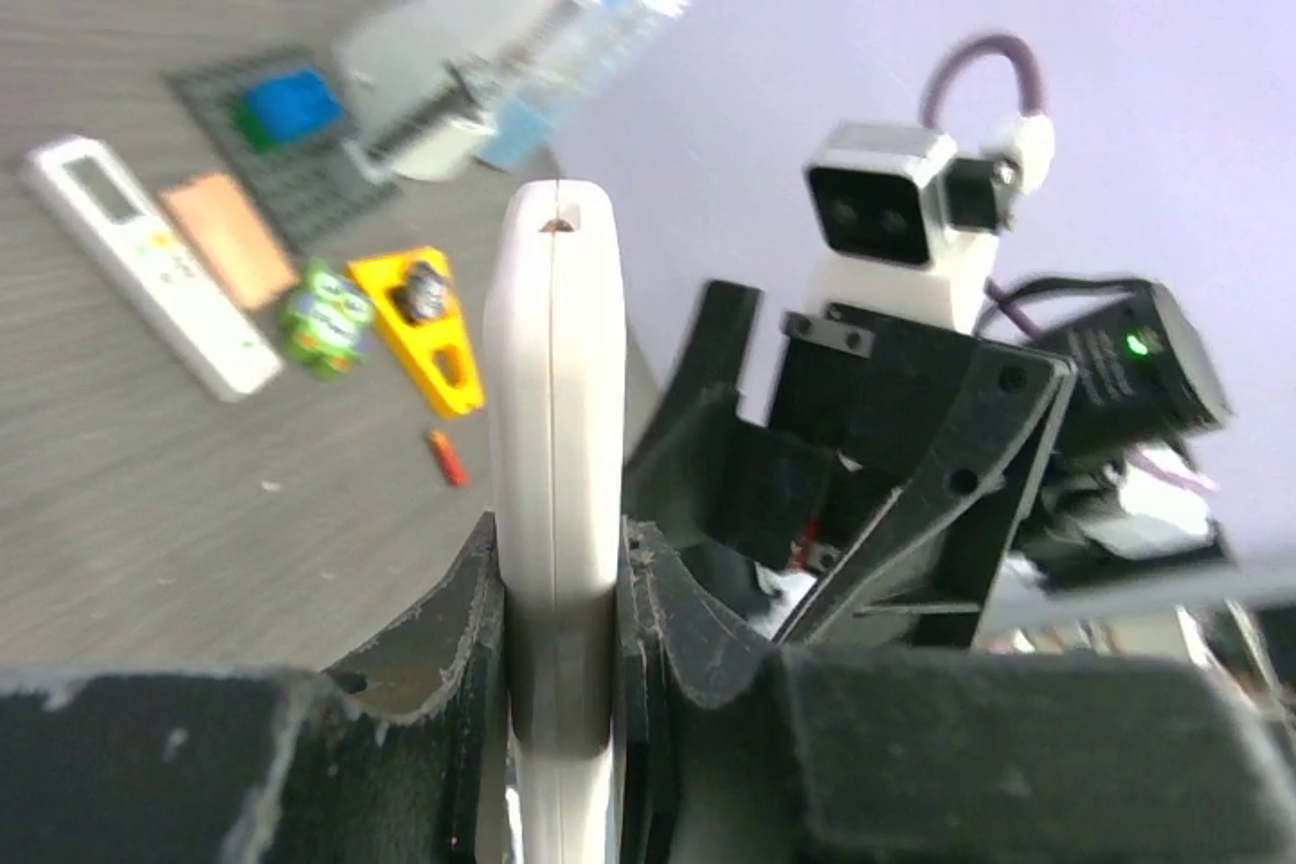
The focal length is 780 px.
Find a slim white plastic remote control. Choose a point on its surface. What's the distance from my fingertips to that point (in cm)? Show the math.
Where the fingertips would meet: pixel (571, 530), depth ~ 14.9 cm
Slim white plastic remote control: pixel (555, 414), depth ~ 9.0 cm
Forward = object depth - fingertip depth = 9.0 - 14.9 = -5.9 cm
Right of the fingertips ~ -0.1 cm
Down from the fingertips ~ -2.1 cm
Total distance = sqrt(forward**2 + right**2 + down**2) = sqrt((-5.9)**2 + (-0.1)**2 + (-2.1)**2) = 6.3 cm
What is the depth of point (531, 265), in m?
0.091
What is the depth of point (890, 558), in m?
0.210
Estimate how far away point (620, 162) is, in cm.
86.0
